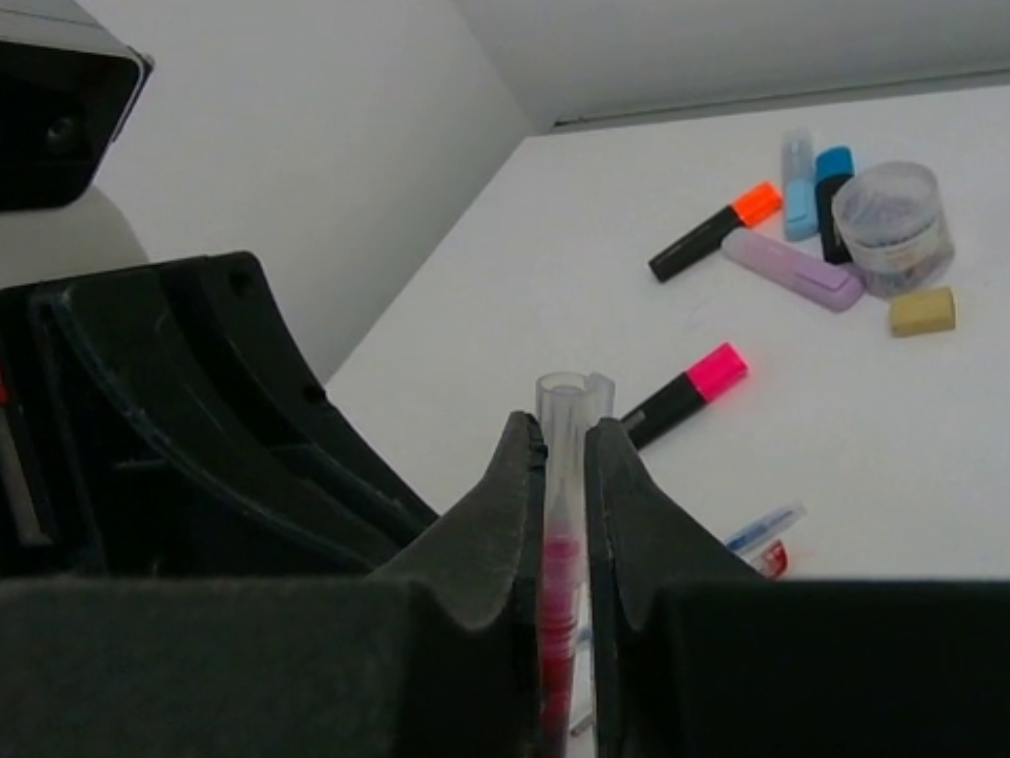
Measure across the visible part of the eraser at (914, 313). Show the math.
Actual span: about 3.2 cm
Opposite edges: (891, 317), (953, 308)
Span in the image = sqrt((953 - 891)^2 + (317 - 308)^2) = 63 px
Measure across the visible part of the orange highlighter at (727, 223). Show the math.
Actual span: about 10.6 cm
Opposite edges: (653, 273), (778, 191)
Span in the image = sqrt((778 - 653)^2 + (273 - 191)^2) = 149 px
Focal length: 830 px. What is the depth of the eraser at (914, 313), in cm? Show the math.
Distance from the camera = focal length * actual span / span in the image = 830 * 3.2 / 63 = 42.2 cm
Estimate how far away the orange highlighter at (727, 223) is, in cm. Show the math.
Distance from the camera = focal length * actual span / span in the image = 830 * 10.6 / 149 = 59.0 cm
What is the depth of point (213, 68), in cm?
75.5
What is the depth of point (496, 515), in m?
0.097
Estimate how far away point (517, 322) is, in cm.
66.7
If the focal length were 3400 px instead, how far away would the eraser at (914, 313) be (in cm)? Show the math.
Distance from the camera = focal length * actual span / span in the image = 3400 * 3.2 / 63 = 172.7 cm
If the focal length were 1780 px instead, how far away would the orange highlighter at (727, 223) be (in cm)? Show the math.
Distance from the camera = focal length * actual span / span in the image = 1780 * 10.6 / 149 = 126.6 cm
